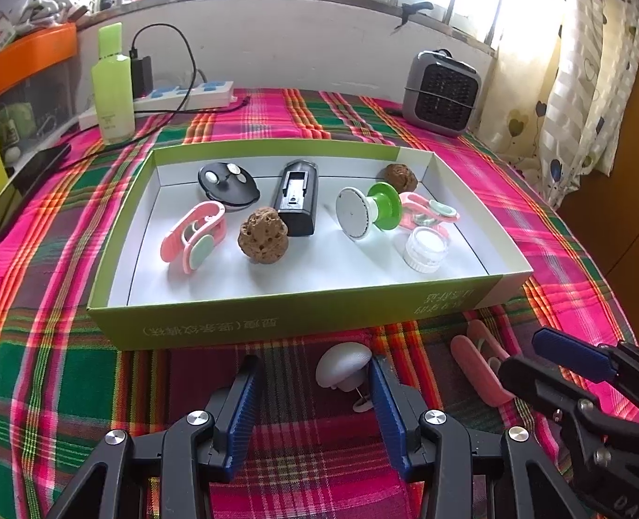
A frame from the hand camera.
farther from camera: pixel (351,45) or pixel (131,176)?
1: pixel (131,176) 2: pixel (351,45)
2
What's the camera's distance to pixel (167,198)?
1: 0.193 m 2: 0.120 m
1
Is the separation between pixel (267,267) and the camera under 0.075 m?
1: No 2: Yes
1
